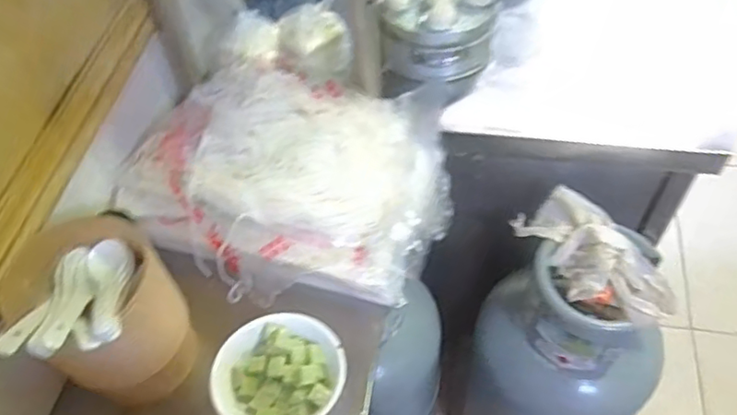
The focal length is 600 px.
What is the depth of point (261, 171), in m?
0.73
